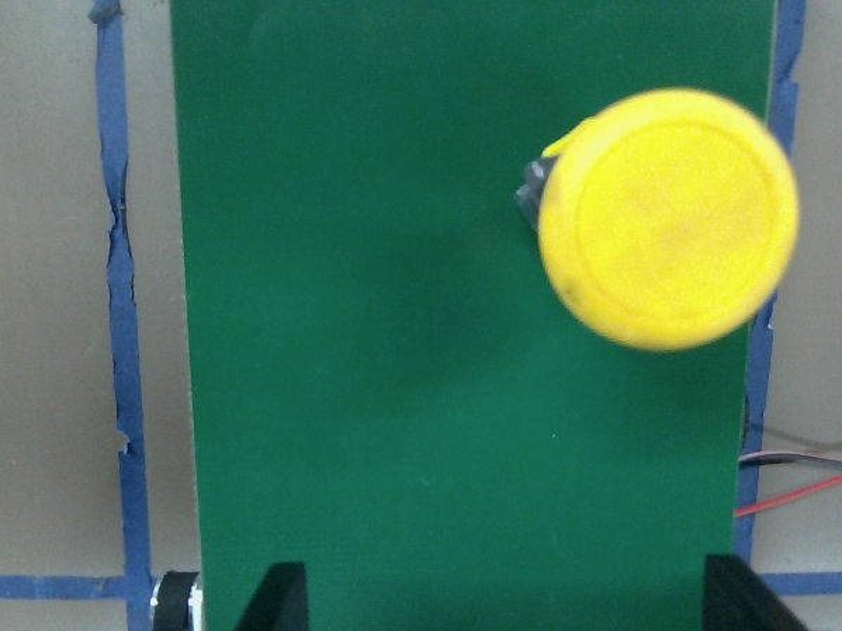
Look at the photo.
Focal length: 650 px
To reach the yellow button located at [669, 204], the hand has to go right.
